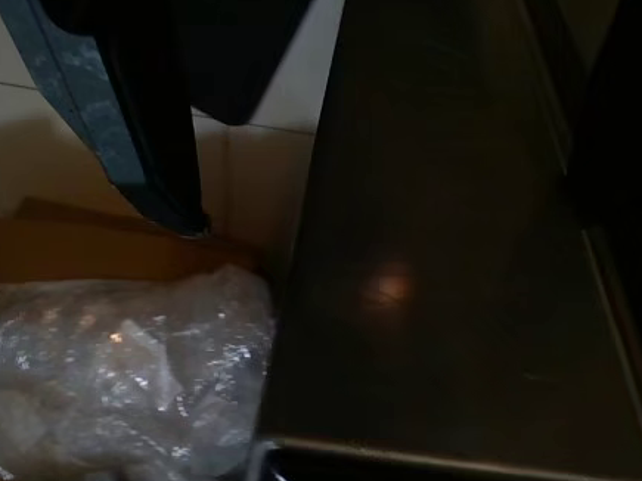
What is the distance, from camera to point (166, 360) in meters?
0.850

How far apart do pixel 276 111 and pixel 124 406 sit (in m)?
0.540

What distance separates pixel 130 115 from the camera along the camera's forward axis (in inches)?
2.97

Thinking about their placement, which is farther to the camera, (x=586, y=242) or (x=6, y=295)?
(x=6, y=295)

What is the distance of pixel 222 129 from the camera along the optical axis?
3.465 feet

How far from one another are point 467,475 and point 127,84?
2.57 inches

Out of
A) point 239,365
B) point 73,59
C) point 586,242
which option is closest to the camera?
point 73,59

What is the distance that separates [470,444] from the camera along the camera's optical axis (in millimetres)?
76

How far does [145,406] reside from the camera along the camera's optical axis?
872 mm

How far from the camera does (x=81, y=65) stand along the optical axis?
70 mm

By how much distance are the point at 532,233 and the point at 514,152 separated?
0.073 ft

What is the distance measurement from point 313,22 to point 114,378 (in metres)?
0.609

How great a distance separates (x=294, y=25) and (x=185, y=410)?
23.81 inches

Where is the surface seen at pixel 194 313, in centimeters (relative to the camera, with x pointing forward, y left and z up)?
(86.9, 18.9, -10.9)

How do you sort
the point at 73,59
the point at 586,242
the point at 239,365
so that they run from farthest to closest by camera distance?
the point at 239,365
the point at 586,242
the point at 73,59

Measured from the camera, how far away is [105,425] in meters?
0.883

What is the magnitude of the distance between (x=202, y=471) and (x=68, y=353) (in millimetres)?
279

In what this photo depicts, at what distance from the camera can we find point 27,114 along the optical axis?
3.545 ft

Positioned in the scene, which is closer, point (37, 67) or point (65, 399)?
point (37, 67)

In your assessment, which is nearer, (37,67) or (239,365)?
(37,67)

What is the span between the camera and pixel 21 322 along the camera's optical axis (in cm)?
89.1

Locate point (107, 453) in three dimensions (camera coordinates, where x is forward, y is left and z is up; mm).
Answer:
(890, 334, -332)

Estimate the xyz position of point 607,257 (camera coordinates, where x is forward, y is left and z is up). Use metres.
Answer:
(0.096, -0.048, -0.003)
